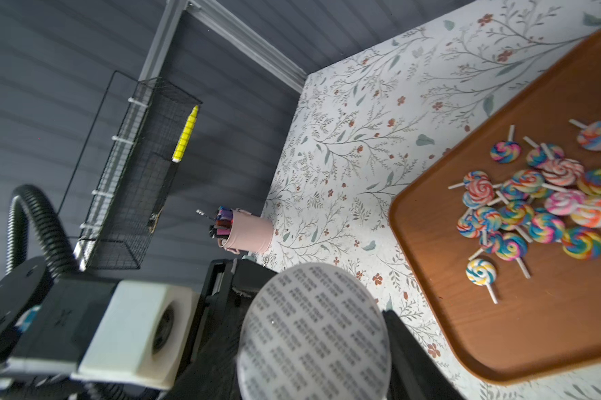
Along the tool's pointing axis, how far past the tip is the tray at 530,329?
7.6 centimetres
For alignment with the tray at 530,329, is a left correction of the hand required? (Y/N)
N
